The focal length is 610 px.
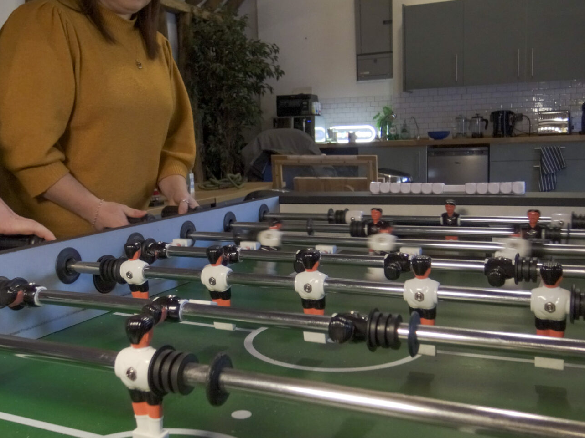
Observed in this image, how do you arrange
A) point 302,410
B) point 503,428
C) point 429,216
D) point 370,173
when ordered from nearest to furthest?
1. point 503,428
2. point 302,410
3. point 429,216
4. point 370,173

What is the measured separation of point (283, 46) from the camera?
24.4 ft

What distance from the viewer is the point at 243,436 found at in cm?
60

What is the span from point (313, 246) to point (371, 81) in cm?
605

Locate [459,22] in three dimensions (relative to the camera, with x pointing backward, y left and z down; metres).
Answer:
(-6.24, -1.66, -1.96)

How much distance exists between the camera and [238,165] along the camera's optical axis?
701 centimetres

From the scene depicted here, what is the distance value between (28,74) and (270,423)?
1.11 metres

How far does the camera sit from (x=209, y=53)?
640cm

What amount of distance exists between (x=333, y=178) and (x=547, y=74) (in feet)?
11.9

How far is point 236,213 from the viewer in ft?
5.44

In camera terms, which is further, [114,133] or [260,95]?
[260,95]

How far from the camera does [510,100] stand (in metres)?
6.62

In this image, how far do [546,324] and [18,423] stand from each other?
2.04 feet

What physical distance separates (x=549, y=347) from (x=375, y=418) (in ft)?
0.59

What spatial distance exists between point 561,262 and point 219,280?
760 millimetres

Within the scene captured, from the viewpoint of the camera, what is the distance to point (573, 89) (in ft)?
21.0

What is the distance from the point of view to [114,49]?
5.11ft

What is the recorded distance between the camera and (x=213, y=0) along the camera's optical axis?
716 cm

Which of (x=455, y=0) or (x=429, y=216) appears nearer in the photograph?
(x=429, y=216)

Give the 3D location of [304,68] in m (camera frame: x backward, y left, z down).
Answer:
(-7.38, -0.14, -1.80)

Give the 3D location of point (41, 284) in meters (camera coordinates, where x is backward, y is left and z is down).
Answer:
(-0.98, 0.41, 0.11)

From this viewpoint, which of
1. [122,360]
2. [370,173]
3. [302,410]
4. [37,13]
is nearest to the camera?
[122,360]

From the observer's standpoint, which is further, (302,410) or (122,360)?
(302,410)
